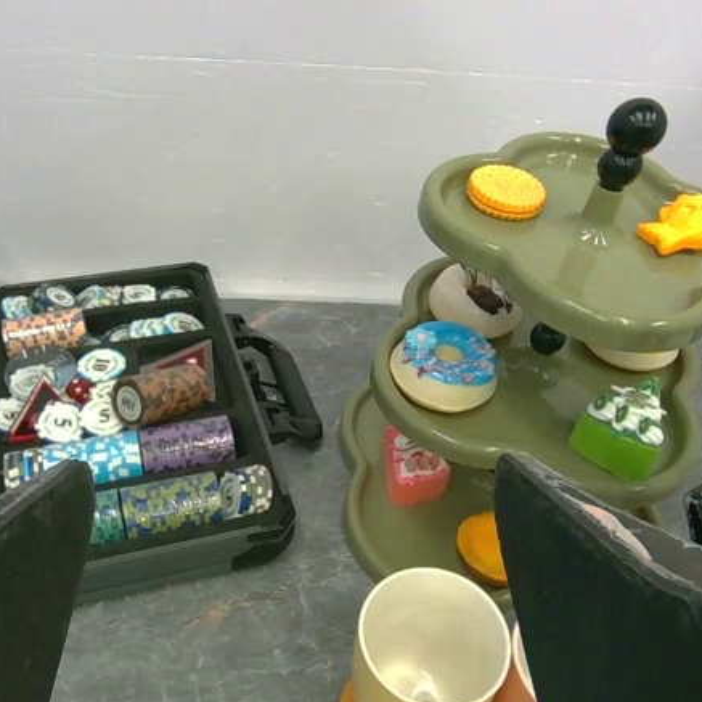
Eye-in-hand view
Question: If I flick the green cake sideways toward whichever left-or-right border of the image is closest, does it go right or left?
Answer: right

Question: Taking the top-left corner as the origin, which would have the minimum y pixel coordinate, the yellow mug or the green cake?
Answer: the green cake

Question: Taking image rows numbered from the top, is the row of the green cake minus the row of the yellow mug negative or positive?
Answer: negative

Question: If this image were shown on a transparent display and viewed from its back, is the green cake to the right or left of the blue donut?
Answer: left

